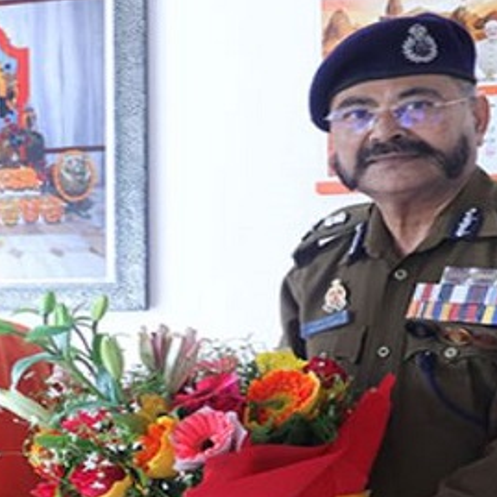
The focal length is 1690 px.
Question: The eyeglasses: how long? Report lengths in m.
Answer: about 0.14 metres

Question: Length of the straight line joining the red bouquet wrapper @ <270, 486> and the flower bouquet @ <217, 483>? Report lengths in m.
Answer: about 0.05 metres

